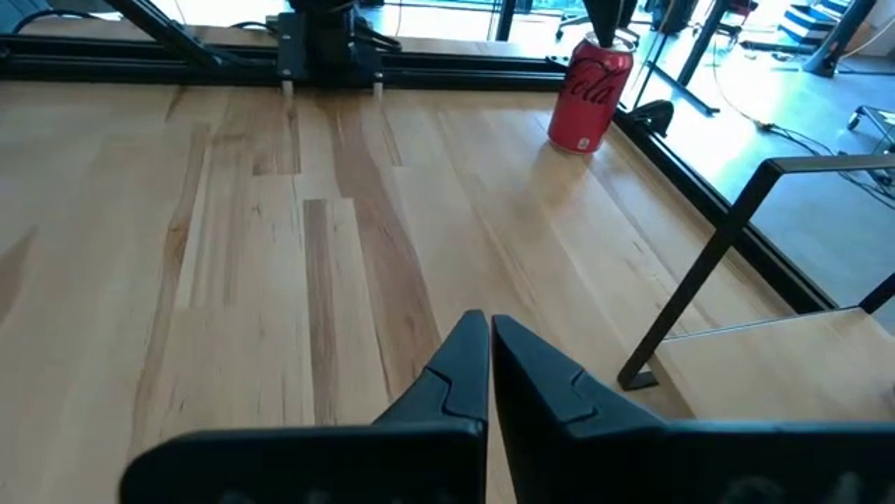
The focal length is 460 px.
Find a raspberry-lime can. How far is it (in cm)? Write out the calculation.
Pixel: (602, 65)
Edge pixels: (572, 151), (605, 48)
Size in the image = sqrt((605 - 572)^2 + (151 - 48)^2) = 108 px
Actual size ≈ 11.4 cm
Depth = focal length * actual size / size in the image = 460 * 11.4 / 108 = 48.6 cm
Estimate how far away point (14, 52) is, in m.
0.491
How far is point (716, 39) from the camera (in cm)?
359.1
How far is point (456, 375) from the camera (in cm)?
7.2
